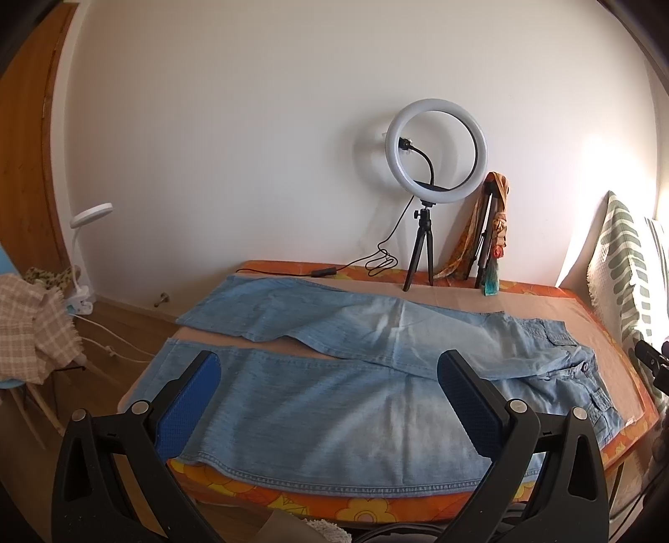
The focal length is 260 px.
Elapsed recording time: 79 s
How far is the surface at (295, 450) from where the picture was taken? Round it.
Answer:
~11 inches
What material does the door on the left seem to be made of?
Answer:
The door seems to be made of brown wood.
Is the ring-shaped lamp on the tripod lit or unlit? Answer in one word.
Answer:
Unlit
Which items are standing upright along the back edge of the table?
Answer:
A ring light on a tripod, a dark stand draped with orange patterned fabric
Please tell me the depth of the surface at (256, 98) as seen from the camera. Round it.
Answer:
~22 inches
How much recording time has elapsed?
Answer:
79 seconds
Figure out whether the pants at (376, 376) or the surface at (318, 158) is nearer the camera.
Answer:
the pants at (376, 376)
